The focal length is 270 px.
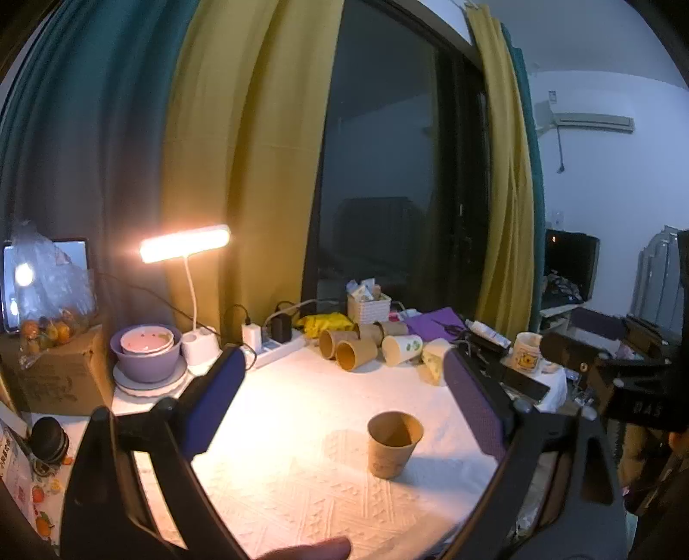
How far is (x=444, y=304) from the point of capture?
126.4 cm

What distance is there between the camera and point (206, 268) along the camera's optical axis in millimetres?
499

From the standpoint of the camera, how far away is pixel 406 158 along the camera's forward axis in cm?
101.9

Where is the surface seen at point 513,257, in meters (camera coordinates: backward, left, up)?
(-1.053, -0.804, 0.098)

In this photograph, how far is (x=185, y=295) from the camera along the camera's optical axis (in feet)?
1.600

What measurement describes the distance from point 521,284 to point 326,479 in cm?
119.3

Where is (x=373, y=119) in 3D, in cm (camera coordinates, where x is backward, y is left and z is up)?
(-83.2, -11.1, 57.9)

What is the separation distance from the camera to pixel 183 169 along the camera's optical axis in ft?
1.341

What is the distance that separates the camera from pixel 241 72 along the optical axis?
411 millimetres

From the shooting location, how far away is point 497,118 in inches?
36.69

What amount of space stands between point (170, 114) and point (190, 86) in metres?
0.069

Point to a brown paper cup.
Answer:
(394, 443)

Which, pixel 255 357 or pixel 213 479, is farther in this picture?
pixel 255 357

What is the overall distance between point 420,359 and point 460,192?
2.879 feet

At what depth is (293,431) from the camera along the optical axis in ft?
1.206

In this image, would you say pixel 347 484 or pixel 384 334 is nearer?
pixel 347 484

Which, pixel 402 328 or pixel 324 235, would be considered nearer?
pixel 402 328

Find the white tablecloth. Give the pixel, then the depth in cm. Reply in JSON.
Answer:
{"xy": [301, 495], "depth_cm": 24.7}

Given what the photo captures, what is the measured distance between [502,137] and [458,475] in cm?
130.8
